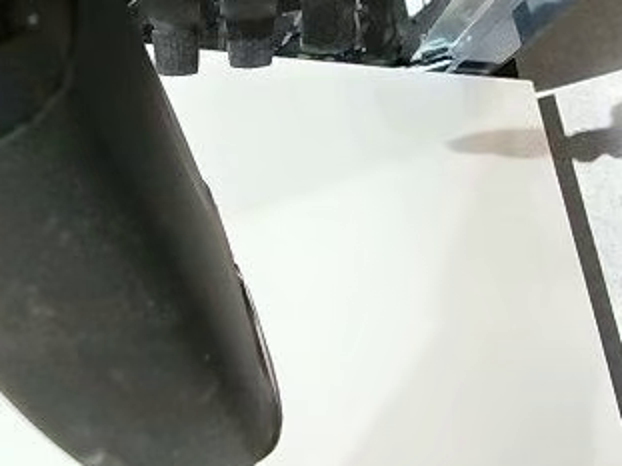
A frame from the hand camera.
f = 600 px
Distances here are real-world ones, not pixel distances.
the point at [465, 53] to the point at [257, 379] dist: 44.6cm
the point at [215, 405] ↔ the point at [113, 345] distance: 2.3cm
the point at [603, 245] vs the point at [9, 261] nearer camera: The point at [9, 261]
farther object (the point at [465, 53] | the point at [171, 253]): The point at [465, 53]
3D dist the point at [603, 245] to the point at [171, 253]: 73.7cm
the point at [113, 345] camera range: 6.9cm
